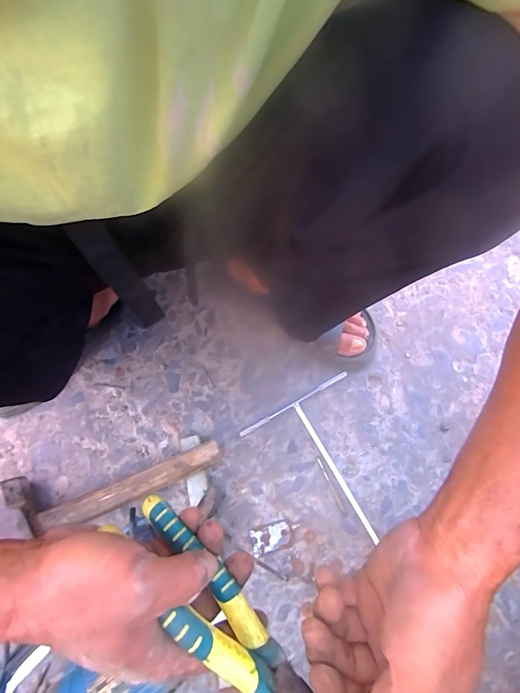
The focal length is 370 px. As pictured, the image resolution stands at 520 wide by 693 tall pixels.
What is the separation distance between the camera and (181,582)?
200 millimetres

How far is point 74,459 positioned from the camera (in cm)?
52.3

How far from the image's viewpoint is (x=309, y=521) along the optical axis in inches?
19.24

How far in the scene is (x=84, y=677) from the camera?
381 millimetres

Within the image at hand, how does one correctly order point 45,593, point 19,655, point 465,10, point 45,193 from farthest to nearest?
point 19,655 → point 45,193 → point 45,593 → point 465,10

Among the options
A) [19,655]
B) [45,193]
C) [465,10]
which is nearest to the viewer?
[465,10]

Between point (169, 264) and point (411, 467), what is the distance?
41.6cm

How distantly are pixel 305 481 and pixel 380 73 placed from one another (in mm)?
456

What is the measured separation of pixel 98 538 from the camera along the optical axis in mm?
202

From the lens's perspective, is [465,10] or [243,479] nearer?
[465,10]

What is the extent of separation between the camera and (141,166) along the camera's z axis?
0.22 metres

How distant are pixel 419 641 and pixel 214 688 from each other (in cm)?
35.5

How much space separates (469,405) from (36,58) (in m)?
0.59

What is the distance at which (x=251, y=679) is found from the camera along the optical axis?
0.21 metres

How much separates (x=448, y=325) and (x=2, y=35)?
606 mm

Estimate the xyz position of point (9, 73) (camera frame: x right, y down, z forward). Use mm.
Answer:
(-104, -113, 156)

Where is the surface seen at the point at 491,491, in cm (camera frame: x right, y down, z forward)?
(13.7, 8.6, 21.7)

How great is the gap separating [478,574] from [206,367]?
1.402 ft

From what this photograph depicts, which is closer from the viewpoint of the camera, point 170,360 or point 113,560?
point 113,560

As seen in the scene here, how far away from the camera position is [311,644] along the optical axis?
0.23m

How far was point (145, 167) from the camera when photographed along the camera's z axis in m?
0.22

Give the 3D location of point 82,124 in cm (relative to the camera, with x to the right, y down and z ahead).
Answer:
(-8.4, -10.5, 17.8)
